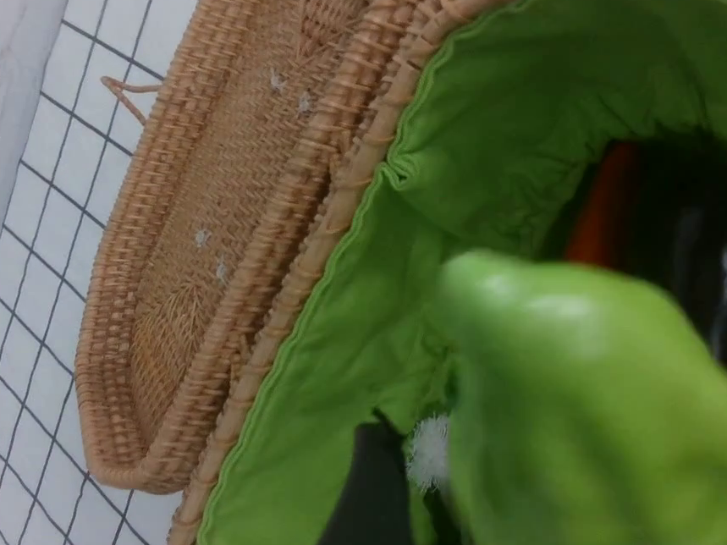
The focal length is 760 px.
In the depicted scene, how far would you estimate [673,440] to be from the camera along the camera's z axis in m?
0.090

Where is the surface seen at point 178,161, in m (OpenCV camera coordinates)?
(-0.090, -0.054, 0.369)

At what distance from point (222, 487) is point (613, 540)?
0.155m

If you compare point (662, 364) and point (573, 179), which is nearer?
point (662, 364)

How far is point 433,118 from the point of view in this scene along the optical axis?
20.1cm

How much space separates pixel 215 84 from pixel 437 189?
0.178m

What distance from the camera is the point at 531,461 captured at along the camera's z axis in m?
0.095

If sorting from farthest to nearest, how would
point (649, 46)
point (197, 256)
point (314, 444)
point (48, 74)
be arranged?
1. point (48, 74)
2. point (197, 256)
3. point (314, 444)
4. point (649, 46)

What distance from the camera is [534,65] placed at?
7.75 inches

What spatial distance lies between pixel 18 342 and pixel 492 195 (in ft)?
1.304

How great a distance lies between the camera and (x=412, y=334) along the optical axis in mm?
255

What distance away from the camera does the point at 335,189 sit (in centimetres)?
20.6

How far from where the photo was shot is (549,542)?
0.097 meters

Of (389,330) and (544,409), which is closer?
(544,409)

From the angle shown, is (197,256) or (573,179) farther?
(197,256)

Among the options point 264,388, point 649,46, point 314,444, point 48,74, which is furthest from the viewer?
point 48,74

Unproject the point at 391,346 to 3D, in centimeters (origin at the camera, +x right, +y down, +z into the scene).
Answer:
(0.9, 2.4, 25.2)

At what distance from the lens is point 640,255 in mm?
230

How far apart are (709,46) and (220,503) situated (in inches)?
6.92

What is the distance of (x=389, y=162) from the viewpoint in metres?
0.201

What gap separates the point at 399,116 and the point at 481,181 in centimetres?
4.3

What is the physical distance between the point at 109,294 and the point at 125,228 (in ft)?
0.112

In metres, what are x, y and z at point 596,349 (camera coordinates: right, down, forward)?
(0.026, 0.009, 0.090)
